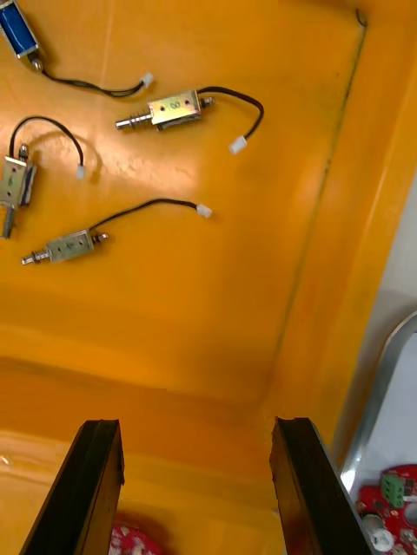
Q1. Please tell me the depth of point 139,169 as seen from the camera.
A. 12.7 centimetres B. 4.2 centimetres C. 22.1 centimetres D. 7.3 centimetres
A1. C.

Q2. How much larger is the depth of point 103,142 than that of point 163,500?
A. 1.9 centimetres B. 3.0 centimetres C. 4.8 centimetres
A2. B.

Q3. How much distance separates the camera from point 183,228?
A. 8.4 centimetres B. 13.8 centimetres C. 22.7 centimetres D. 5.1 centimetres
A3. C.

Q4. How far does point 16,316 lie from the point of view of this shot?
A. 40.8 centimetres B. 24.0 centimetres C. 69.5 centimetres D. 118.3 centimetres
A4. B.

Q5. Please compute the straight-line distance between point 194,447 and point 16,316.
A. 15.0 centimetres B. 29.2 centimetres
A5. A.

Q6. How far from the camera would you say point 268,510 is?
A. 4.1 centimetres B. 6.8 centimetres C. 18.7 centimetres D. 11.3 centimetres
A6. C.

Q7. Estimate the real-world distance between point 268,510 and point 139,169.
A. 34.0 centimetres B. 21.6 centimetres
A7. B.

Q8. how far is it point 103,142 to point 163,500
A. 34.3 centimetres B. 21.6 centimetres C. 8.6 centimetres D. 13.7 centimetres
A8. B.

